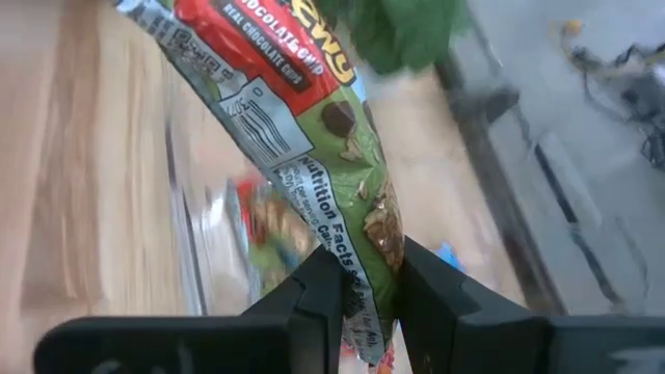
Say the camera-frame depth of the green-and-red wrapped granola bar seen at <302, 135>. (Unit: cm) About 7.0 centimeters.
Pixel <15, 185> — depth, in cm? About 21.5 centimeters.
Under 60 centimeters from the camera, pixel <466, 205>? Yes.
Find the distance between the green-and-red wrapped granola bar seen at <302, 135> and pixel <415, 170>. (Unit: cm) About 26.7 centimeters.
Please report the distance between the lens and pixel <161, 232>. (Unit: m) About 0.230 meters.
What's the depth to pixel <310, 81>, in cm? About 6.6 centimeters.
